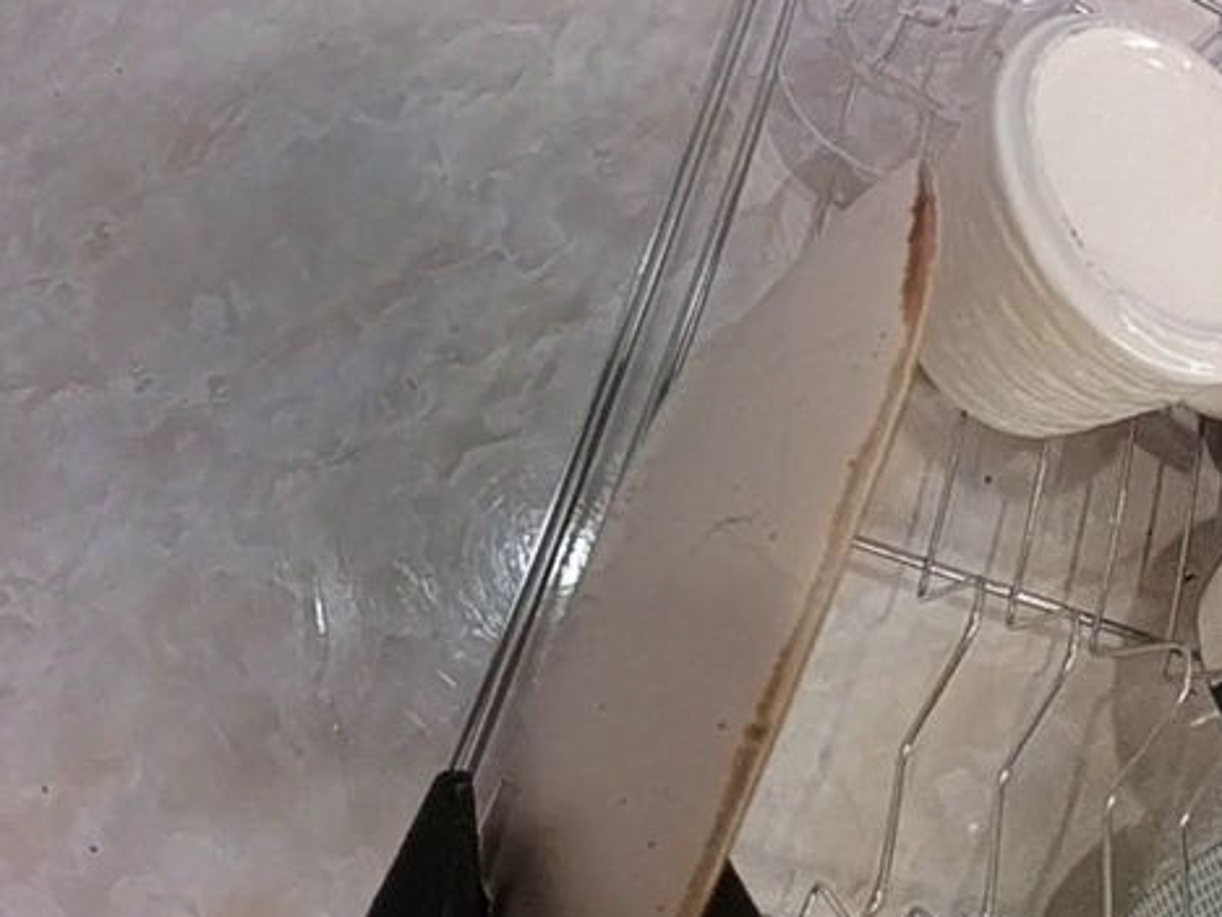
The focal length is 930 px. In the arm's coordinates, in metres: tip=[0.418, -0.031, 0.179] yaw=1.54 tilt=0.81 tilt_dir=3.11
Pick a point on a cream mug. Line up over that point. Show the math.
Cream mug: at (1126, 254)
Spot straight below the gripper: (557, 806)
Offset right in the image: about 0.128 m
Offset up in the image: about 0.094 m
Image right, in the arm's axes = (cos(yaw), sin(yaw)) = (cos(1.54), sin(1.54)) = (0.031, 1.000)
Image up, in the arm's axes = (-sin(yaw), cos(yaw)) = (-1.000, 0.031)
Move = offset right * image right + offset up * image up = 0.128 * (0.031, 1.000) + 0.094 * (-1.000, 0.031) = (-0.090, 0.131) m
New position = tip + move = (0.418, -0.031) + (-0.090, 0.131) = (0.328, 0.100) m
Distance to move = sqrt((-0.090)^2 + 0.131^2) = 0.159 m
Lined up before the move (within 0.02 m)? 0.159 >= 0.02, so no
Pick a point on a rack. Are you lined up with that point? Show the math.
Rack: at (1003, 753)
Spot straight below the gripper: (557, 806)
Offset right in the image: about 0.142 m
Offset up in the image: about -0.021 m (as if seen from straight overhead; perspective puts the point's pixel above the landing spot)
Image right, in the arm's axes = (cos(yaw), sin(yaw)) = (cos(1.54), sin(1.54)) = (0.031, 1.000)
Image up, in the arm's axes = (-sin(yaw), cos(yaw)) = (-1.000, 0.031)
Move = offset right * image right + offset up * image up = 0.142 * (0.031, 1.000) + (-0.021) * (-1.000, 0.031) = (0.025, 0.141) m
New position = tip + move = (0.418, -0.031) + (0.025, 0.141) = (0.443, 0.110) m
Distance to move = sqrt(0.025^2 + 0.141^2) = 0.143 m
Lined up (within 0.02 m)? 0.143 >= 0.02, so no
